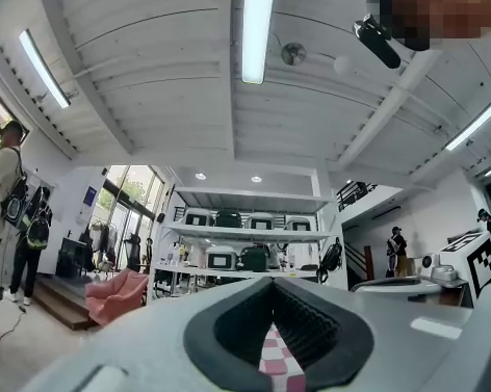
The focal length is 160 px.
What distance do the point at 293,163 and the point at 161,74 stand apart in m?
2.24

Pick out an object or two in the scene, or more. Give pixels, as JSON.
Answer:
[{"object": "checked cloth", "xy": [283, 375]}]

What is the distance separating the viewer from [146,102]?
1.83 meters

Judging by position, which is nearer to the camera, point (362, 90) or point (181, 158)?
point (362, 90)

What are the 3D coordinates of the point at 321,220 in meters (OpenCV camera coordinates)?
(1.109, 0.372, 2.126)

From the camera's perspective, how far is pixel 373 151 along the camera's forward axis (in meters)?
2.15

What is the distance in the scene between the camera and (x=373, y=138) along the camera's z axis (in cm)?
191.2

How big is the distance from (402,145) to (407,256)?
3511 mm

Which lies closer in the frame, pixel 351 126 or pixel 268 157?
pixel 351 126

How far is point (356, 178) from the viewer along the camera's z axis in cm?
255.2

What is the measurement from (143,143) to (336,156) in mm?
3448

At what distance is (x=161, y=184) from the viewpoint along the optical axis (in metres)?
7.43

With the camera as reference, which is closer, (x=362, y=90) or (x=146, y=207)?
(x=362, y=90)

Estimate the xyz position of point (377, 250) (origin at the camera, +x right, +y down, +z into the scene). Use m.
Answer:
(4.524, 1.904, 4.126)

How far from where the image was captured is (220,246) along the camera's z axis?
157.9 cm

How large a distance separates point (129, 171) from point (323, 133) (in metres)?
6.02

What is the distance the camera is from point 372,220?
450.7 centimetres

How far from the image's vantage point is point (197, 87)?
5.439ft
